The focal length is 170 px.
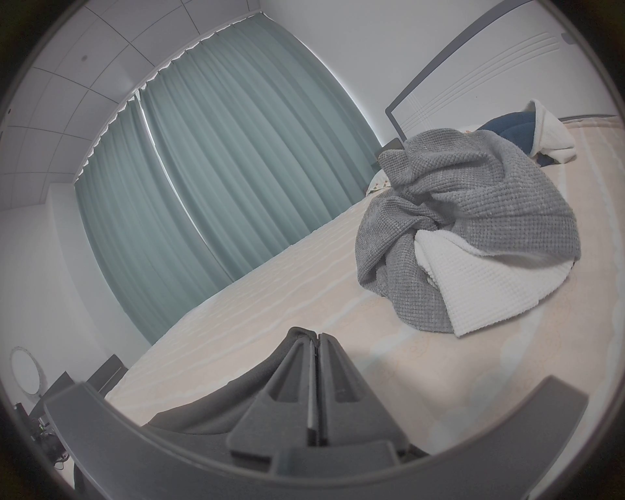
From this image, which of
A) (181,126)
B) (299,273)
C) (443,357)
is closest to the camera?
(443,357)

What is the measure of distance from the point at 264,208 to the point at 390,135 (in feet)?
3.971

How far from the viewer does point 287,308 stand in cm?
29.0

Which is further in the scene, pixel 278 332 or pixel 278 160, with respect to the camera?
pixel 278 160

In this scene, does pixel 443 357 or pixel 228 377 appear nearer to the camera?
pixel 443 357

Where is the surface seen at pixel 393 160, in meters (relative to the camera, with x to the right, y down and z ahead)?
(0.096, -0.105, 0.172)

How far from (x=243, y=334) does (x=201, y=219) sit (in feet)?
4.261

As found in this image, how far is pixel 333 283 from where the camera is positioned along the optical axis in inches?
10.95

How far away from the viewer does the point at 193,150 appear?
1106 mm

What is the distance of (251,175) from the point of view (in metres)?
1.205

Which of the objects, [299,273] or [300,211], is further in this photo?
[300,211]

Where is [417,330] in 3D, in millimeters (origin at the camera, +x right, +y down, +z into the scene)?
(84, 64, 114)

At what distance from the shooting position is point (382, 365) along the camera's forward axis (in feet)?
0.347

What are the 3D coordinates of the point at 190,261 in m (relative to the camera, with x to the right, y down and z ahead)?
(-1.088, 0.104, 1.311)

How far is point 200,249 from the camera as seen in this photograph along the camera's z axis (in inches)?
51.01

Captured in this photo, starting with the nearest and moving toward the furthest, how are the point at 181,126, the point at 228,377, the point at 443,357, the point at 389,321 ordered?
the point at 443,357, the point at 389,321, the point at 228,377, the point at 181,126

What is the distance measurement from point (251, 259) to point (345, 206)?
2.886 ft

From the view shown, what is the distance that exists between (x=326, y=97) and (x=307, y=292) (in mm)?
1628

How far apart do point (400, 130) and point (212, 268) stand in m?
1.885

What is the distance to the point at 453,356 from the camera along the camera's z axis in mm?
77

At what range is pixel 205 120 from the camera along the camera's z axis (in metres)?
1.060

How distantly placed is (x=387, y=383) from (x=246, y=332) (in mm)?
273

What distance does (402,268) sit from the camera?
0.138 m
